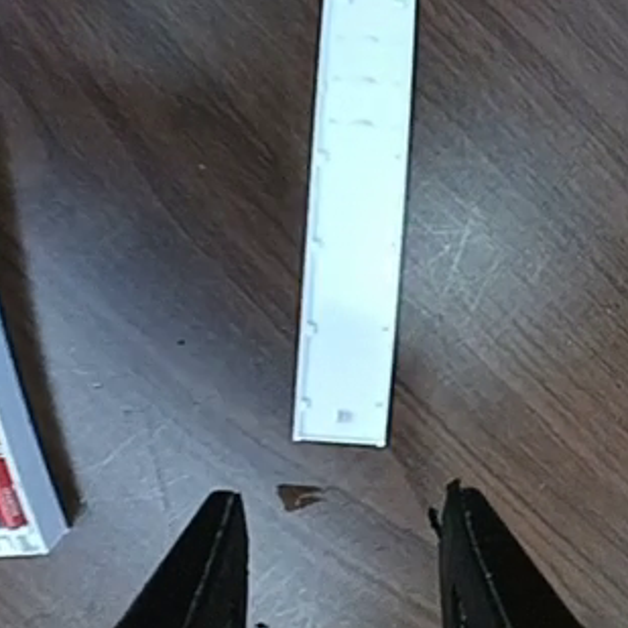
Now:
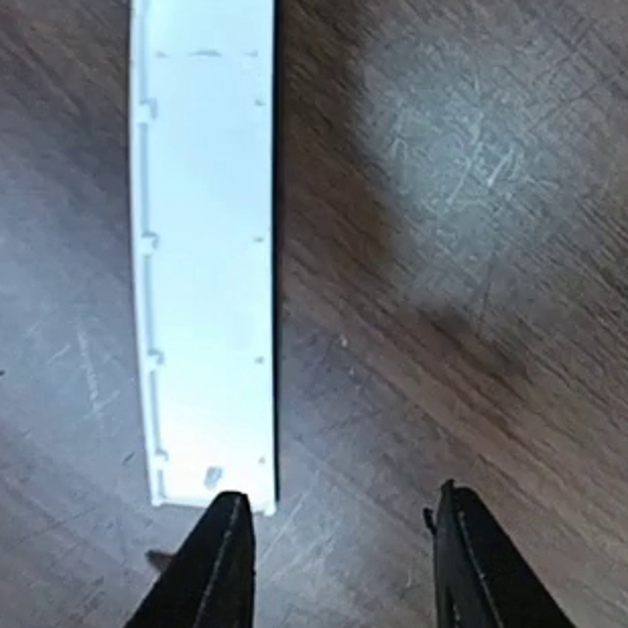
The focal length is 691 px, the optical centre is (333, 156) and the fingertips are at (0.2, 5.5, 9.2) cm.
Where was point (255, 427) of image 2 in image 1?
[377, 380]
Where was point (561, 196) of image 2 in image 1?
[582, 226]
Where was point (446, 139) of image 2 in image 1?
[512, 186]
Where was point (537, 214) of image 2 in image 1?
[567, 237]
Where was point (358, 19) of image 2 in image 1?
[460, 107]
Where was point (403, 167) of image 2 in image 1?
[485, 203]
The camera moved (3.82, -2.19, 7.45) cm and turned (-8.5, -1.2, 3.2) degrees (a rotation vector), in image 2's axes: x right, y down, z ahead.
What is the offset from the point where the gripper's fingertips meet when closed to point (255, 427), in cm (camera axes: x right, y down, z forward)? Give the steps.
Match in image 1: (377, 380)
Lens distortion: significant, but it mostly cancels in the depth
Corrected for the turn = (377, 380) rotated by (8.5, 1.2, -3.2) degrees = (399, 268)
Shift in y = 268 - 427 = -159 px
Pixels from centre = 268 - 156 = 112 px
Depth = (focal length * move down - pixels from centre * move ahead) / shift = (691 * (-2.19) - 112 * 7.45) / (-159) = (-1513.29 - 834.4) / (-159) = -2347.69 / (-159) = 14.8 cm
Right of the camera ~ -1.8 cm
Down from the camera ~ 6.1 cm
Offset = (right, down, depth) - fingertips = (-1.8, 6.1, 14.8) - (0.2, 5.5, 9.2) = (-2.0, 0.6, 5.6) cm
Between the fingers? no
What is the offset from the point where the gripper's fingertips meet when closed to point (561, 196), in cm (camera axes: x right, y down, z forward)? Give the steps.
Match in image 1: (582, 226)
Lens distortion: significant, but it mostly cancels in the depth
Corrected for the turn = (582, 226) rotated by (8.5, 1.2, -3.2) degrees = (599, 109)
Shift in y = 109 - 196 = -87 px
Pixels from centre = 109 - 156 = -47 px
Depth = (focal length * move down - pixels from centre * move ahead) / shift = (691 * (-2.19) - (-47) * 7.45) / (-87) = (-1513.29 - (-350.15)) / (-87) = -1163.14 / (-87) = 13.4 cm
Right of the camera ~ 4.6 cm
Down from the camera ~ 0.8 cm
Offset = (right, down, depth) - fingertips = (4.6, 0.8, 13.4) - (0.2, 5.5, 9.2) = (4.4, -4.7, 4.2) cm
Between the fingers? no
